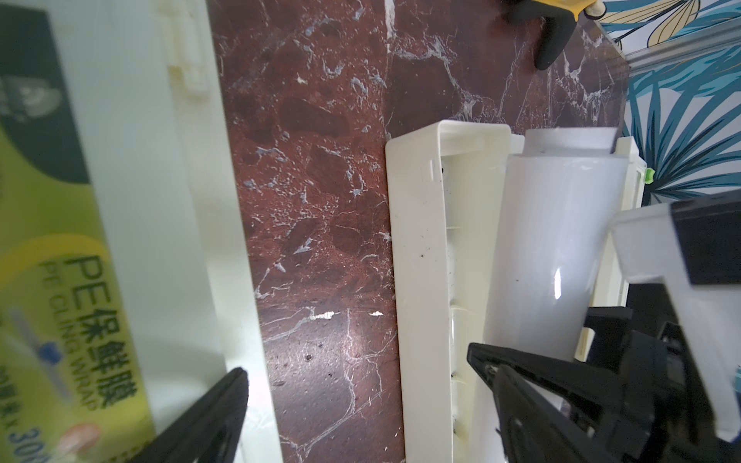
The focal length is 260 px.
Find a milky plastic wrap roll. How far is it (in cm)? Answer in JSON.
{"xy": [564, 179], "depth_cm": 13.2}
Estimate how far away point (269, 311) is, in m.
0.187
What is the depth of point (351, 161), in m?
0.212
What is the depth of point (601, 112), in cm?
49.5
